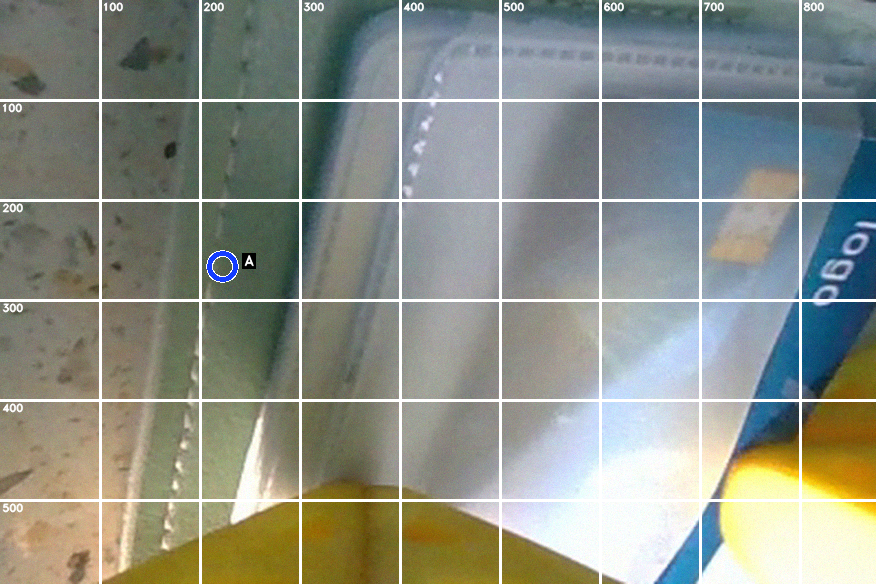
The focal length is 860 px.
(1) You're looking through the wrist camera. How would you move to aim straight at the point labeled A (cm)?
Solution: 1.3 cm to the left, then 3.4 cm up
